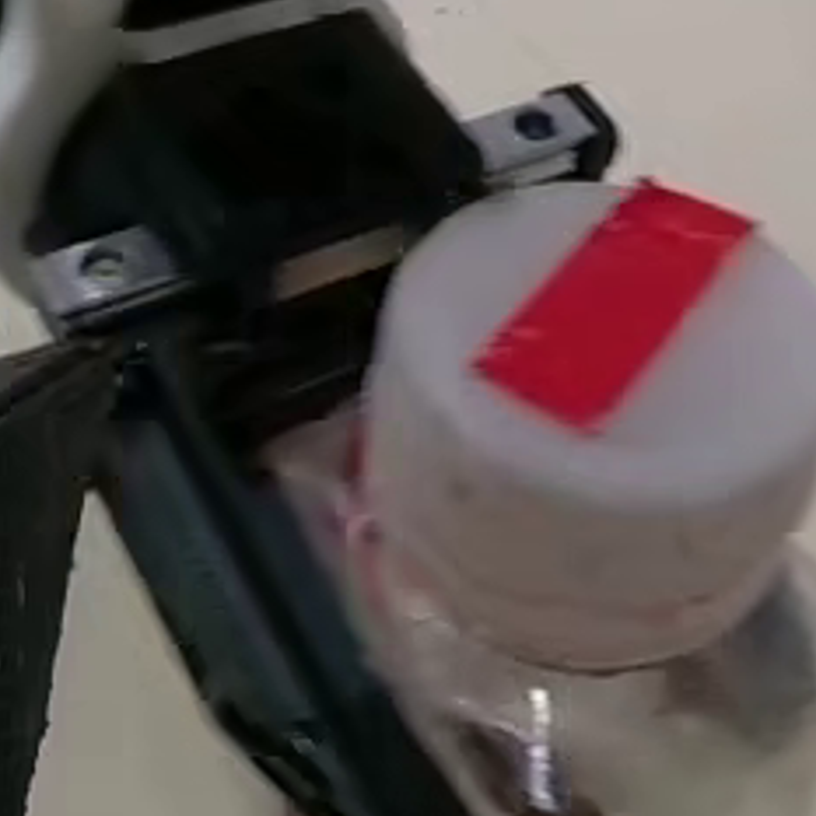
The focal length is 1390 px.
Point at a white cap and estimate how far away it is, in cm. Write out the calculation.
Pixel: (611, 548)
Endpoints: (375, 360), (806, 497)
Apparent size = √((806 - 375)² + (497 - 360)²) = 452 px
True size ≈ 3.7 cm
Distance from the camera = focal length × true size / apparent size = 1390 × 3.7 / 452 = 11.4 cm
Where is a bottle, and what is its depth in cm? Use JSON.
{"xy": [604, 635], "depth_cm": 11.9}
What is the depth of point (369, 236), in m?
0.159
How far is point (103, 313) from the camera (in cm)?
15.5
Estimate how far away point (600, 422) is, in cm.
11.0
